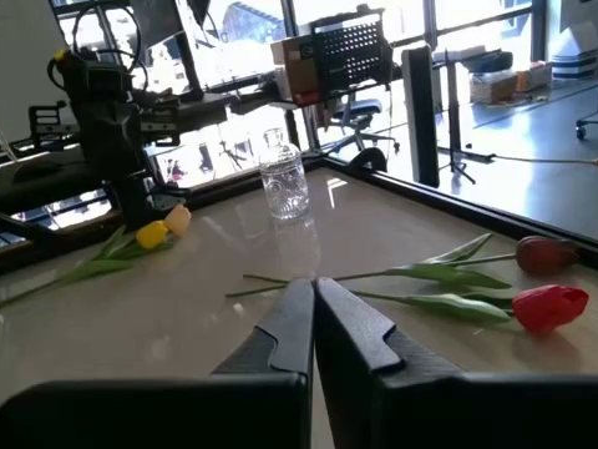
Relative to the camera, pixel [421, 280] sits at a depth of 394 millimeters.
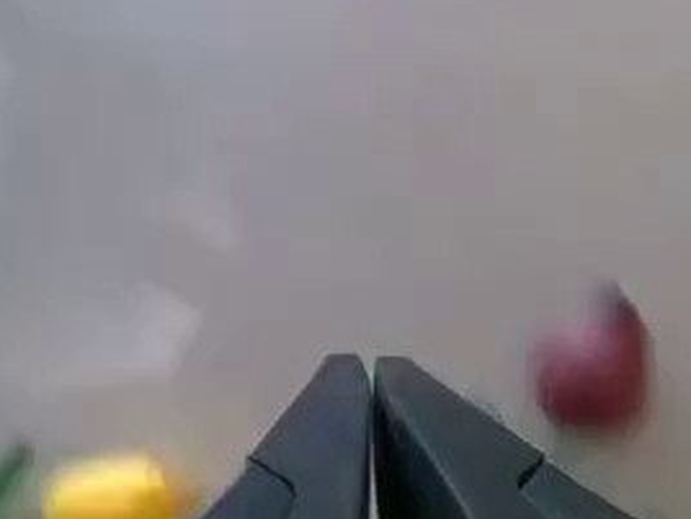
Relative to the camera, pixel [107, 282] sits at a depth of 346 millimeters.
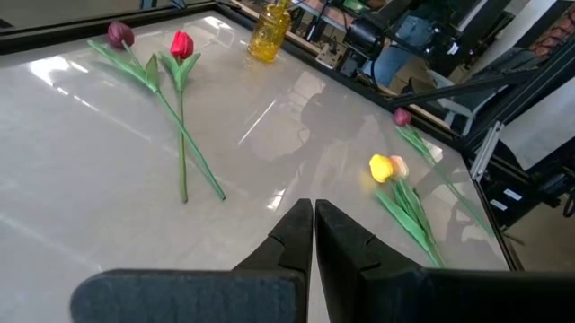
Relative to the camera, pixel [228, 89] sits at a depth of 472 millimeters.
